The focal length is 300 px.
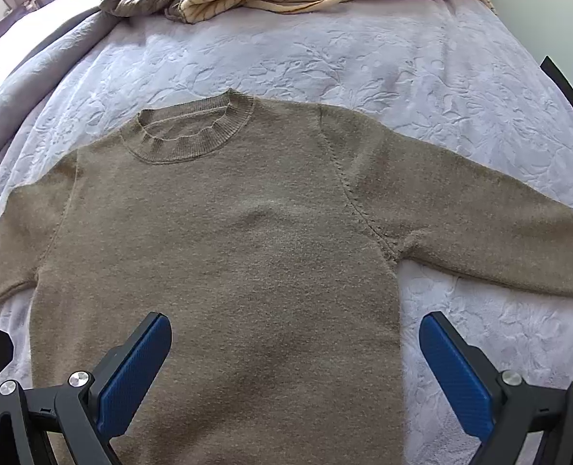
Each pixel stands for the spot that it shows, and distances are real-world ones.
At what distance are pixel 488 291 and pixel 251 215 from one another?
0.246 metres

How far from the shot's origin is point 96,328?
251mm

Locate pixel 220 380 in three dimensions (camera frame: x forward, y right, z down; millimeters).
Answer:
(222, -56, 124)

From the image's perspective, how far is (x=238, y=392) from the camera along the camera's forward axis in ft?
0.718

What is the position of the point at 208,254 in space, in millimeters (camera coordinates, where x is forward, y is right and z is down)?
(274, -74, 21)

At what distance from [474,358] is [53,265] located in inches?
15.69

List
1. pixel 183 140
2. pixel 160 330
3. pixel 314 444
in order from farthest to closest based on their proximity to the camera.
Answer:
pixel 183 140 > pixel 314 444 > pixel 160 330

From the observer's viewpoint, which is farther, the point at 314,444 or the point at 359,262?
the point at 359,262

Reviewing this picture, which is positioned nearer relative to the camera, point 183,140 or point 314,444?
point 314,444

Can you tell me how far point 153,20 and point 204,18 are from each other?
13.8cm

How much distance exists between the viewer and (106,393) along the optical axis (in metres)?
0.064

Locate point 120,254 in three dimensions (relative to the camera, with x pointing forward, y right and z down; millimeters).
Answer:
(280, -175, 24)

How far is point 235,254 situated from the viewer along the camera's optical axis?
0.271 meters

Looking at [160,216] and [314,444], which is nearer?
[314,444]

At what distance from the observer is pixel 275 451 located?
0.197 metres

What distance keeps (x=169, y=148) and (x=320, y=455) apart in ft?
1.146

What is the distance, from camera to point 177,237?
0.282 meters

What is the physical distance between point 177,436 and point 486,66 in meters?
0.614

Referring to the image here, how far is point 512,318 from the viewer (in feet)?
0.718

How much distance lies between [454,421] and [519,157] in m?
0.308

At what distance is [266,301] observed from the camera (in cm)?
25.0

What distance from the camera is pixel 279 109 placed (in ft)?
1.060

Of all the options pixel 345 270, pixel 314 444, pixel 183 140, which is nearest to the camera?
pixel 314 444
